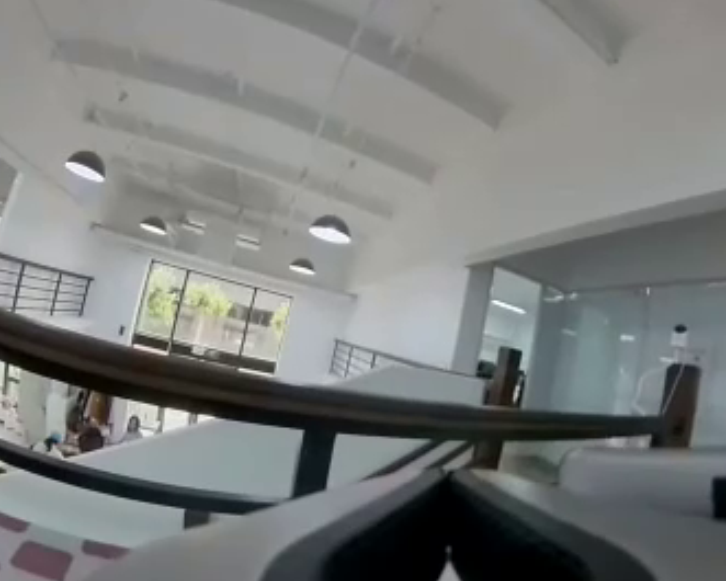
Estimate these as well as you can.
> Which of the point at (156, 222) and the point at (233, 60) is the camera farther from? Reply in plain English.
Comparing the point at (156, 222) with the point at (233, 60), the object at greater depth is the point at (156, 222).
> Is the camera more than 7.4 m away from the point at (571, 283)?
no
> Need depth of the point at (518, 104) from the camera. In m, please. Reply in plain English.
From the viewpoint of this photo, the point at (518, 104) is 2.89 m away.
> Distance from camera to the point at (481, 180): does it exceed 1 m?
yes
